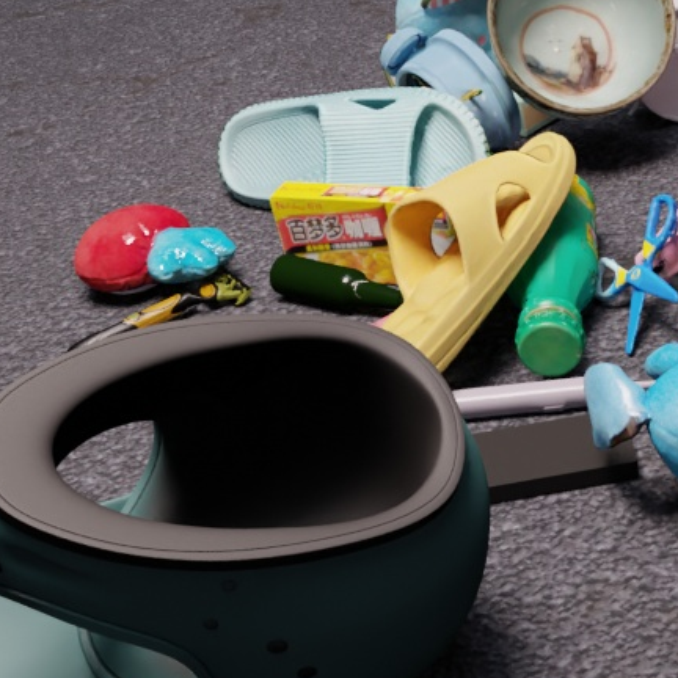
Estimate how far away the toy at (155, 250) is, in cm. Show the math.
Edge pixels: (75, 270), (234, 242)
Real size across the view ≈ 12.8 cm
Size in pixels = √((234 − 75)² + (270 − 242)²) = 161 px
Focal length ≈ 1440 px
Distance = focal length × real size ÷ size in pixels = 1440 × 12.8 ÷ 161 = 114.5 cm
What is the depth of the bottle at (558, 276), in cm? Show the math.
Edge pixels: (578, 175), (538, 376)
Real size across the view ≈ 14.5 cm
Size in pixels = √((578 − 538)² + (376 − 175)²) = 205 px
Distance = focal length × real size ÷ size in pixels = 1440 × 14.5 ÷ 205 = 101.9 cm
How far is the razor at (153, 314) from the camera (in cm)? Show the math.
Edge pixels: (73, 343), (252, 296)
Real size across the view ≈ 13.9 cm
Size in pixels = √((252 − 73)² + (343 − 296)²) = 185 px
Distance = focal length × real size ÷ size in pixels = 1440 × 13.9 ÷ 185 = 108.2 cm
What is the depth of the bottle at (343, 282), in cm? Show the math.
Edge pixels: (269, 271), (401, 303)
Real size across the view ≈ 10.1 cm
Size in pixels = √((401 − 269)² + (303 − 271)²) = 136 px
Distance = focal length × real size ÷ size in pixels = 1440 × 10.1 ÷ 136 = 106.9 cm
